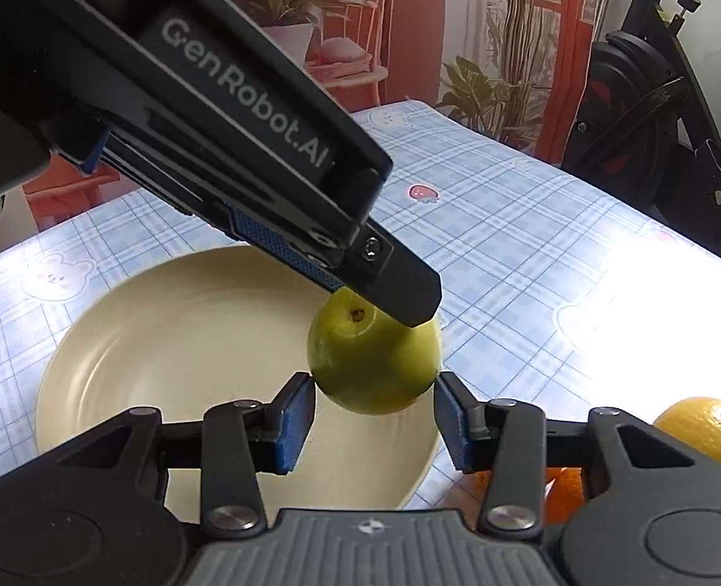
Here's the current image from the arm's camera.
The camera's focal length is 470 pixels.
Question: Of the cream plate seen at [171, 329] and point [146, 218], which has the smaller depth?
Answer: the cream plate seen at [171, 329]

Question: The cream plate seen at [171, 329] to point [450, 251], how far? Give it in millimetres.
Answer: 193 mm

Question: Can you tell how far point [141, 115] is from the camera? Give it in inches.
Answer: 2.9 in

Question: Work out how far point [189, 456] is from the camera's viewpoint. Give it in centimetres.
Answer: 8.8 cm

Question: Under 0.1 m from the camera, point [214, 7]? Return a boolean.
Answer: true

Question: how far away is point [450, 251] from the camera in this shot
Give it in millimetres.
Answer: 328 mm

